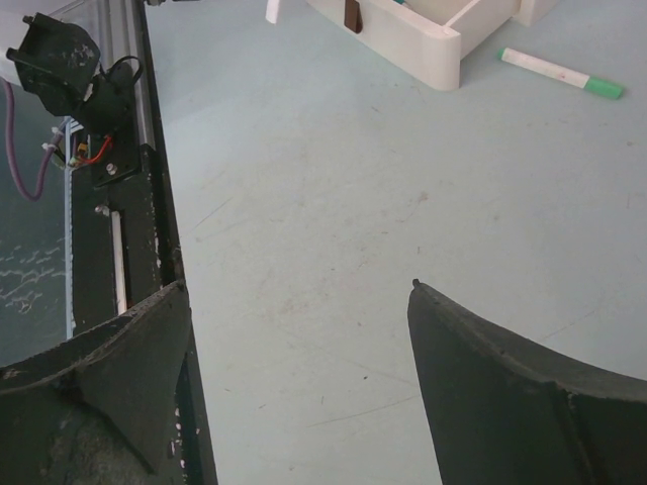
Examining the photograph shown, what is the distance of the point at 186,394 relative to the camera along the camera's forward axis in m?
0.428

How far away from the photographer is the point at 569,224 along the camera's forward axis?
1.296ft

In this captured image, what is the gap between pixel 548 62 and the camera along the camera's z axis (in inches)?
18.05

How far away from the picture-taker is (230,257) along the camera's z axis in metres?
0.471

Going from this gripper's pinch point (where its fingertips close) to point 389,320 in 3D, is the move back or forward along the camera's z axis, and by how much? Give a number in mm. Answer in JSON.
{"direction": "forward", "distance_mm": 254}

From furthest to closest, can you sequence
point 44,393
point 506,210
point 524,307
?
point 506,210 > point 524,307 > point 44,393

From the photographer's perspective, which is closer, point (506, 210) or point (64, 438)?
point (64, 438)

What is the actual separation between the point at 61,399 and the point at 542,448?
0.075 meters

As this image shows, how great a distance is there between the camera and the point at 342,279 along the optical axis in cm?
43.0

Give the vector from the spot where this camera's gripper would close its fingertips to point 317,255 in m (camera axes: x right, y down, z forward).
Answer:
(0.002, -0.004, 0.297)

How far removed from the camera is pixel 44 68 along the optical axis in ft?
1.477

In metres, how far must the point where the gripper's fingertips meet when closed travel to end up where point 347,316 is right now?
0.273

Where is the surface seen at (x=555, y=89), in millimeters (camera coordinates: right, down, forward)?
(232, -154, 445)

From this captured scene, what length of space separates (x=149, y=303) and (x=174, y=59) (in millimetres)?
592

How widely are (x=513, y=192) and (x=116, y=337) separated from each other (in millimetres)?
401

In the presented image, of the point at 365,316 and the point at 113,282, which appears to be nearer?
the point at 365,316

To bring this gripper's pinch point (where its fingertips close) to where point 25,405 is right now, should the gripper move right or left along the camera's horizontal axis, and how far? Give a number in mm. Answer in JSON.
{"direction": "left", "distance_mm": 32}

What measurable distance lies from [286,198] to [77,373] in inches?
16.23

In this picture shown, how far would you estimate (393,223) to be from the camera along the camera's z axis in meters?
0.437

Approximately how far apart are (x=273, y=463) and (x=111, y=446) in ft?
1.106

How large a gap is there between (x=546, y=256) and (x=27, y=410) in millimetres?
408

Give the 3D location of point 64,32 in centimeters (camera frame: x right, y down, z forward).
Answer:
(-29.0, -23.5, 46.9)

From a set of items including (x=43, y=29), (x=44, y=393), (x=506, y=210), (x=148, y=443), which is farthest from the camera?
(x=43, y=29)

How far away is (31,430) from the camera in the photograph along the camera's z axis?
0.059 meters

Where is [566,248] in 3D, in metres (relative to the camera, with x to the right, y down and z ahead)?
(0.212, 0.005, 0.389)

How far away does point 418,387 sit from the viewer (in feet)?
1.237

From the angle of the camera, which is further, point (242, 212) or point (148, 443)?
point (242, 212)
